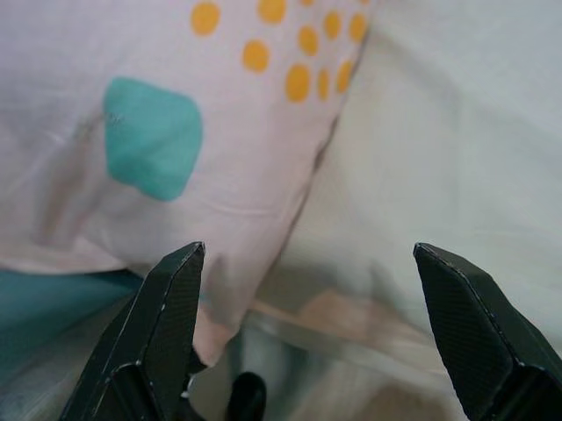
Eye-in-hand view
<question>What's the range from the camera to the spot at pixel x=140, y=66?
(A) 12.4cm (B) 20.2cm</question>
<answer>(A)</answer>
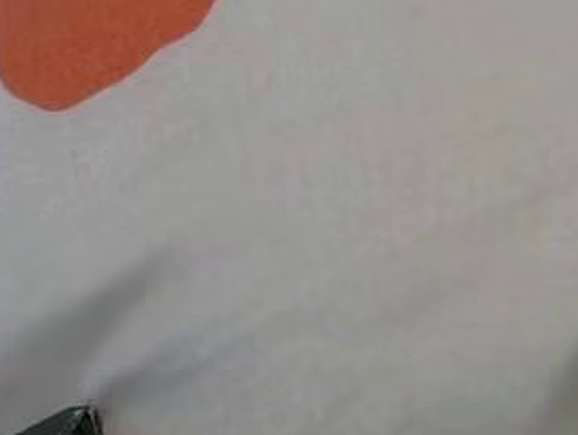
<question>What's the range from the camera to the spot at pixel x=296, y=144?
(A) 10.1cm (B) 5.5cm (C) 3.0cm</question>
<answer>(A)</answer>
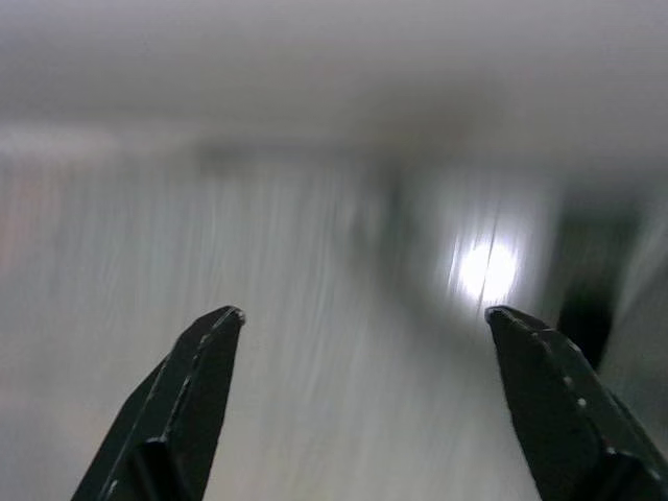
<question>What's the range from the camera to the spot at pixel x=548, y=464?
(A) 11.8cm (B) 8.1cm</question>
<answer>(B)</answer>
